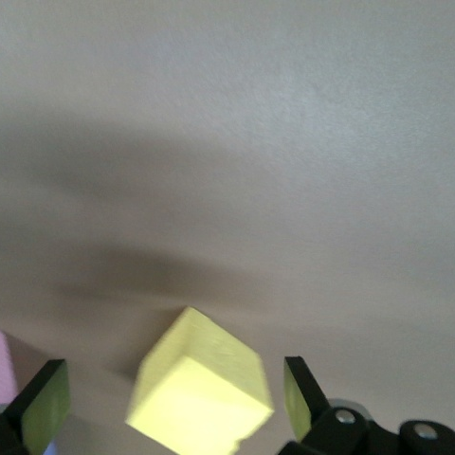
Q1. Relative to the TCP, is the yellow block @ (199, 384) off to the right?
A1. yes

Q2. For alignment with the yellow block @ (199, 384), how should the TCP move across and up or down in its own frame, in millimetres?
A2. It's 10 millimetres to the right and 32 millimetres down.

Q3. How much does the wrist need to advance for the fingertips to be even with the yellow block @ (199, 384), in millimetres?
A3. Looks like 37 millimetres.

